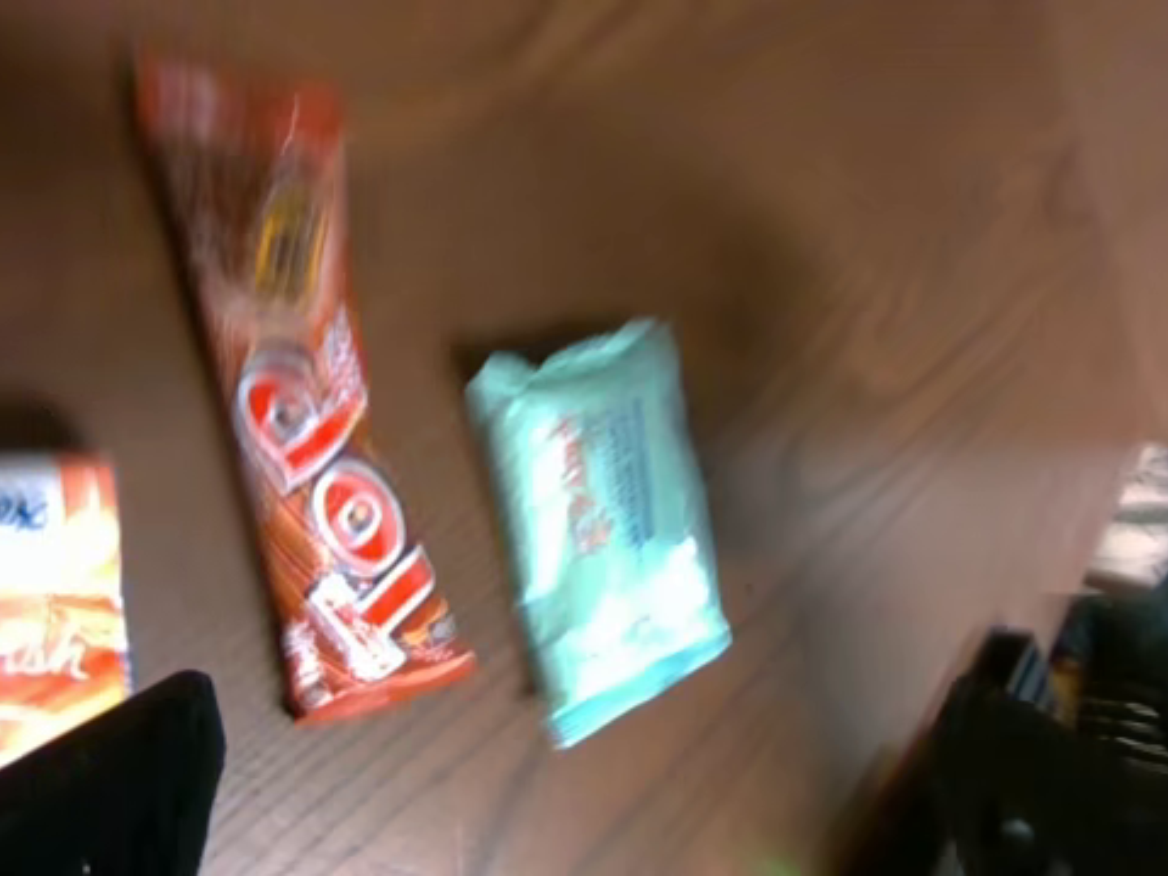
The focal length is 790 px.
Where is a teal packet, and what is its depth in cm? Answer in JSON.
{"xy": [580, 417], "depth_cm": 25.0}
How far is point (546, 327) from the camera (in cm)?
26.0
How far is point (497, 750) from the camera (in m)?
0.249
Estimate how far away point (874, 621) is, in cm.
39.9
